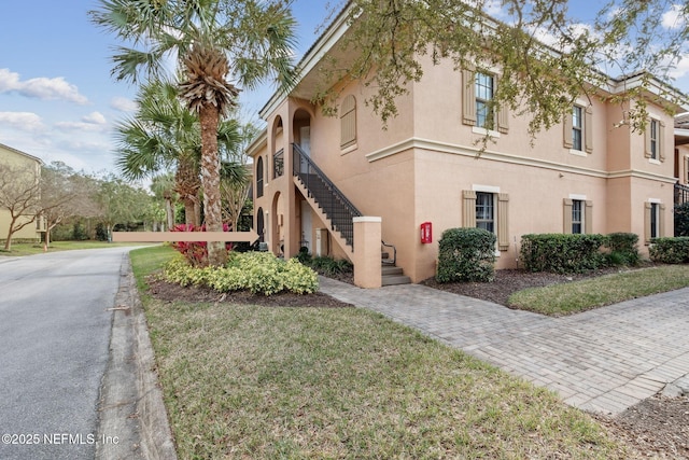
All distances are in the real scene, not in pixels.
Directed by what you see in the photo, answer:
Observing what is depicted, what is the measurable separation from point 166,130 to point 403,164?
25.9 ft

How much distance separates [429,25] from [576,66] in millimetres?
2280

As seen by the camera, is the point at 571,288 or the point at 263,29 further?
the point at 571,288

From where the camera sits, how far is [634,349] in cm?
423

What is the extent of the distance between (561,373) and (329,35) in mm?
10082

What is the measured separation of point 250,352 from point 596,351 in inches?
171

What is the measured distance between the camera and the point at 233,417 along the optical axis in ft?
8.83

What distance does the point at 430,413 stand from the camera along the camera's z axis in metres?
2.67

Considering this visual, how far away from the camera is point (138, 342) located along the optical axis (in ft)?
16.2

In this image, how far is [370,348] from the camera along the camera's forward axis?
4137mm

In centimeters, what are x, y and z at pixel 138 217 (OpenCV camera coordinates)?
(-2752, -172, 4394)

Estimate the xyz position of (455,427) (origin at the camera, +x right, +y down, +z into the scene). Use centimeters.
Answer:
(84, 149, 248)

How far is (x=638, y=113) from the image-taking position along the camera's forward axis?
464 cm

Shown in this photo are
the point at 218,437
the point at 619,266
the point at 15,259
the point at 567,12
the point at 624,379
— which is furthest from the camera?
the point at 15,259

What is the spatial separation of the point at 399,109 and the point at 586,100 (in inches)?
334

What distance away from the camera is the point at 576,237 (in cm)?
1013

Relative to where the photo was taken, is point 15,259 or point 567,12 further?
point 15,259

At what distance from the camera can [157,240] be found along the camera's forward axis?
2.96 metres

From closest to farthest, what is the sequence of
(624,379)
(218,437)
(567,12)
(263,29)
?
(218,437) < (624,379) < (567,12) < (263,29)

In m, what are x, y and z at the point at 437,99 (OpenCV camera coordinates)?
(2.61, -3.65, 9.22)

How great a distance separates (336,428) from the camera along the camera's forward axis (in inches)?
98.9

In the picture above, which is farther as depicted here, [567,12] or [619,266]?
[619,266]

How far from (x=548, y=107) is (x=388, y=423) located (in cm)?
527
